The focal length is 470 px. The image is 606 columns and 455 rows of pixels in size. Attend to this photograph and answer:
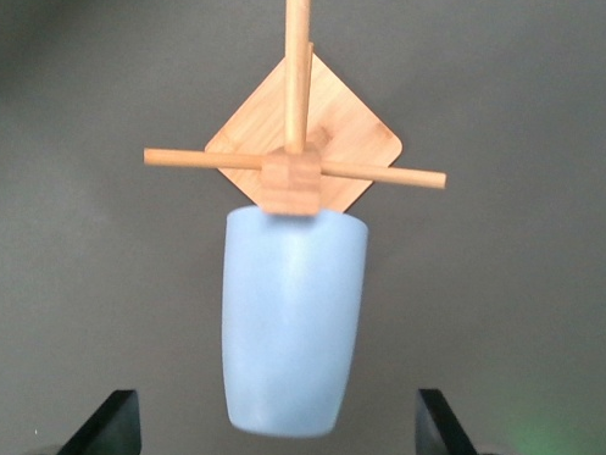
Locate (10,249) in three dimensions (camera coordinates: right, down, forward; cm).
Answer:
(-34.9, 2.6, 55.5)

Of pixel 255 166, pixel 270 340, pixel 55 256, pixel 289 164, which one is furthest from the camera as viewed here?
pixel 55 256

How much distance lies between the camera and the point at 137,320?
57.1 cm

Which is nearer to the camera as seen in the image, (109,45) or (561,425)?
(109,45)

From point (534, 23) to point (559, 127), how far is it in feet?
0.374

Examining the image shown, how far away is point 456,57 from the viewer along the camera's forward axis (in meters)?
0.511

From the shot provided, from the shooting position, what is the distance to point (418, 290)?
1.842 ft

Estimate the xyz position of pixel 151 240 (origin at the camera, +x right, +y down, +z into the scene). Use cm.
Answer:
(-17.7, 1.6, 55.2)

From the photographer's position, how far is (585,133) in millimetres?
525

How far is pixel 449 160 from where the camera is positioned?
0.532 metres

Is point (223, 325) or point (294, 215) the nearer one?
point (294, 215)

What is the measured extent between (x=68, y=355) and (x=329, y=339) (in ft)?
1.583

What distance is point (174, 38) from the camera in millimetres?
510

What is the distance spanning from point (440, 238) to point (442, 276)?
0.150 ft

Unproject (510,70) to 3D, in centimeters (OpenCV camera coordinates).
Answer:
(22.4, -17.0, 51.3)

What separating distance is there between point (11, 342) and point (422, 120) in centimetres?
56.3

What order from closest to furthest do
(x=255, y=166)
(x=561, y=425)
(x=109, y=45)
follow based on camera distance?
(x=255, y=166)
(x=109, y=45)
(x=561, y=425)

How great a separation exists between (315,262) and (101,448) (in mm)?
120

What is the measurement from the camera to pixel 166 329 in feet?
1.879

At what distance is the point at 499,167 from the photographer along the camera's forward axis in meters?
0.533

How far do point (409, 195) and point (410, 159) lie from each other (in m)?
0.041

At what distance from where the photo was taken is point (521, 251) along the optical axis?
0.551 metres

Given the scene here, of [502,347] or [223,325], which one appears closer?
[223,325]
